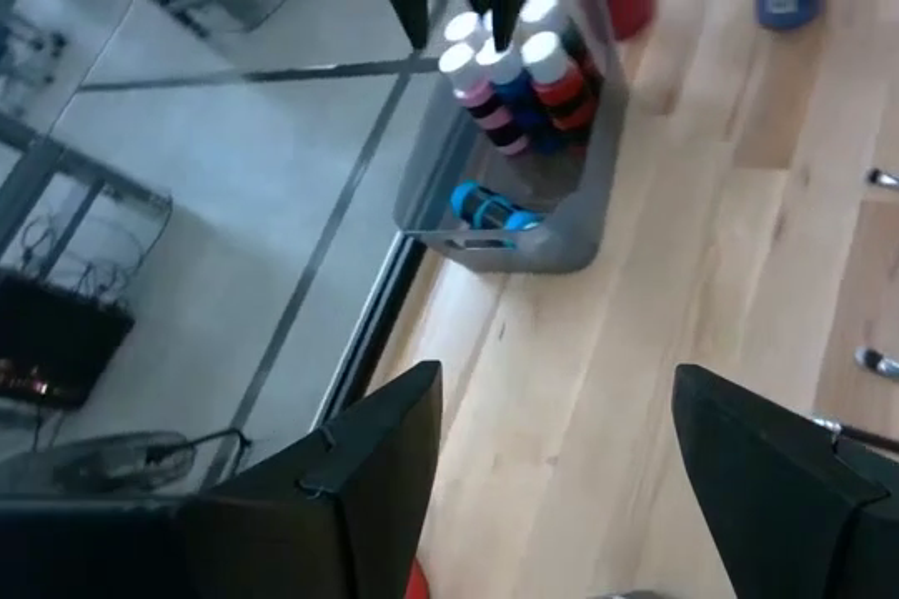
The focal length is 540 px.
Question: Where along the depth axis is the grey bin at (551, 248), counting from the camera?
Answer: 14.7 in

Question: Find the true width of the white cap at (545, 55).
Answer: 1.0 in

